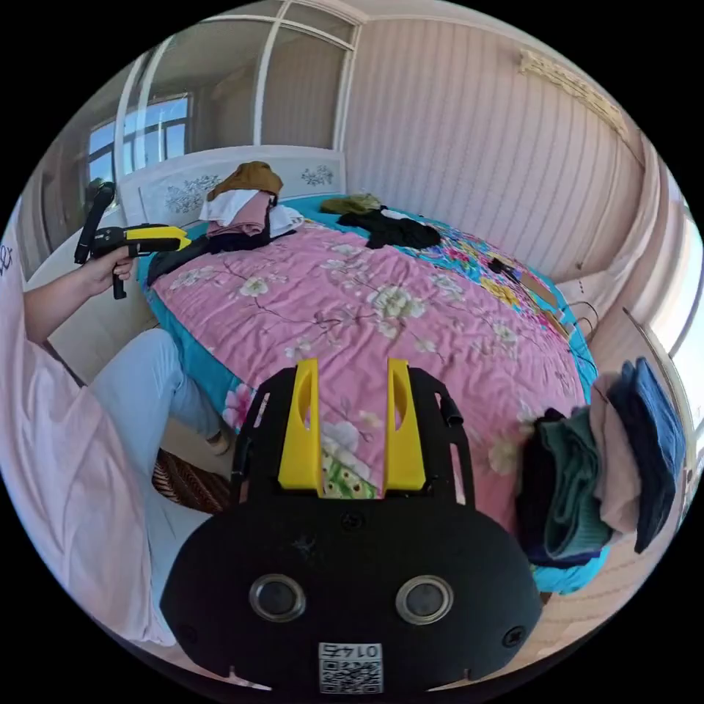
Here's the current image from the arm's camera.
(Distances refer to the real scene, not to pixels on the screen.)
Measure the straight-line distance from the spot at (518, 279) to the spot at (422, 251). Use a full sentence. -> Measured in 3D, the distance from the spot at (518, 279) to the spot at (422, 251) is 61.9 centimetres.
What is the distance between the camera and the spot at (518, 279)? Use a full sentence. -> Along the camera's viewing axis, the spot at (518, 279) is 88.7 centimetres out.
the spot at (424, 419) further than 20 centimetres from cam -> No.
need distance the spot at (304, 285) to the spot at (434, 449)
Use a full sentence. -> The vector from the spot at (304, 285) to the spot at (434, 449) has a length of 54.0 centimetres.
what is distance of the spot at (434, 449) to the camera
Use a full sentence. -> Looking through the camera, the spot at (434, 449) is about 6.7 centimetres away.
